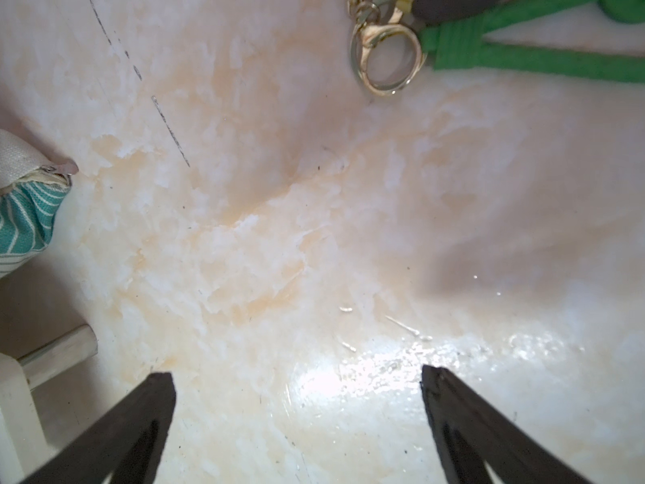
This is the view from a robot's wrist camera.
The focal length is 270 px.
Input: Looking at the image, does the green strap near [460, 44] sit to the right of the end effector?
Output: Yes.
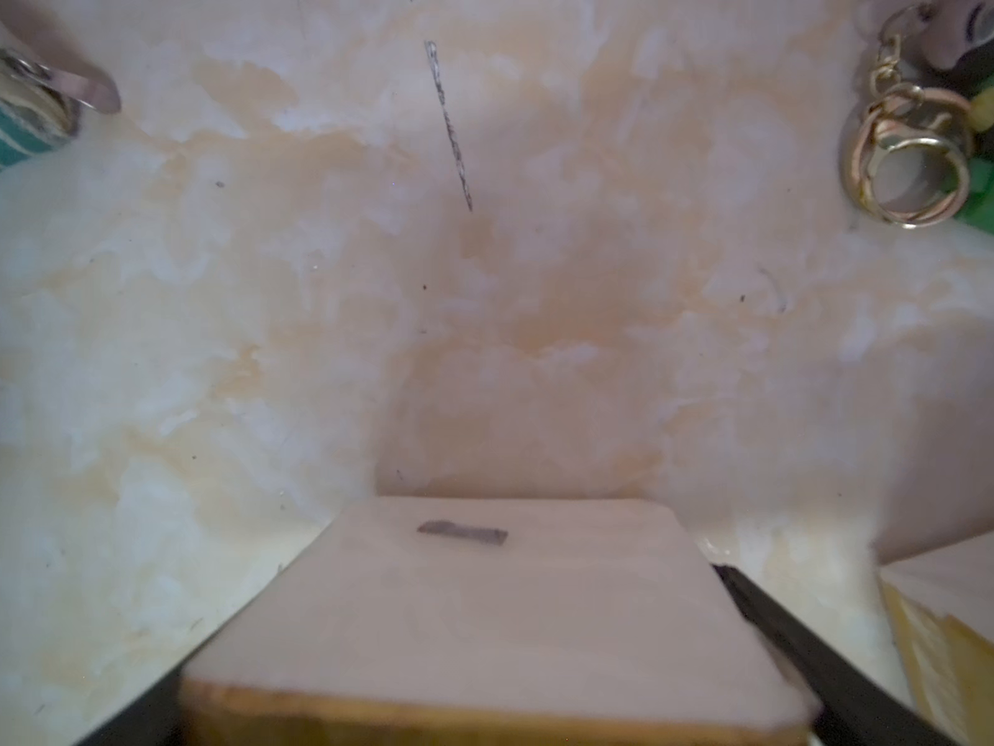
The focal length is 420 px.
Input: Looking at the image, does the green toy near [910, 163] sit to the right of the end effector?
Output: Yes.
